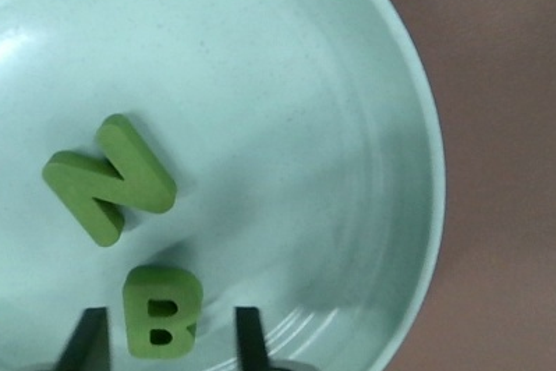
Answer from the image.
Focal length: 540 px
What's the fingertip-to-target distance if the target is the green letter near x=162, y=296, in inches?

I estimate 0.5 inches.

